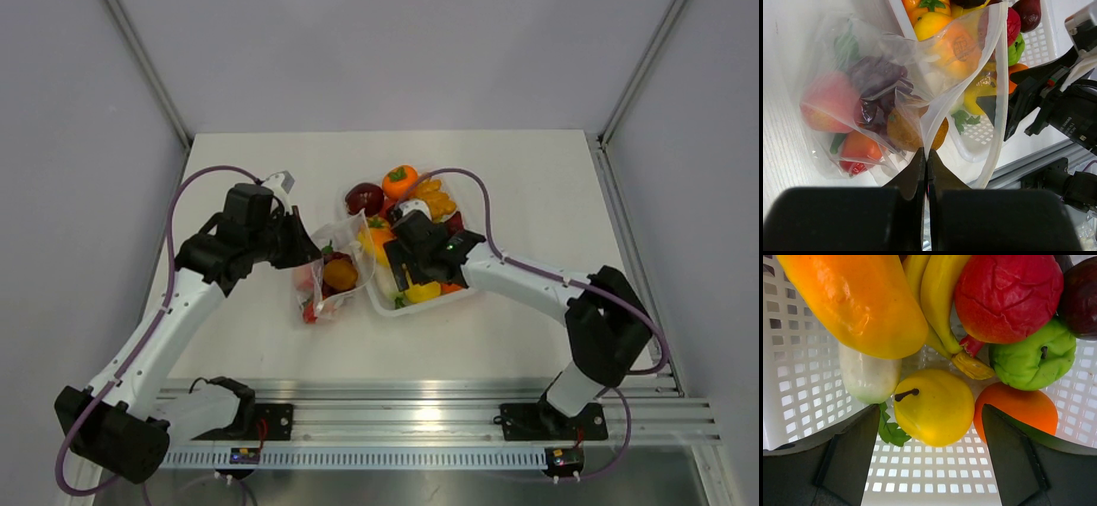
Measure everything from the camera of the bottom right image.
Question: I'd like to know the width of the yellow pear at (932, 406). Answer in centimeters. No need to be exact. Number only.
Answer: 7

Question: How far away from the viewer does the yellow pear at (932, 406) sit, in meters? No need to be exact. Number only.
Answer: 0.17

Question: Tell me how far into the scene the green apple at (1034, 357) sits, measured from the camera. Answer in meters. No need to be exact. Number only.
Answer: 0.15

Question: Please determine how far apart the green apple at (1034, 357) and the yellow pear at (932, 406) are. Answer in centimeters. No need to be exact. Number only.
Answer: 9

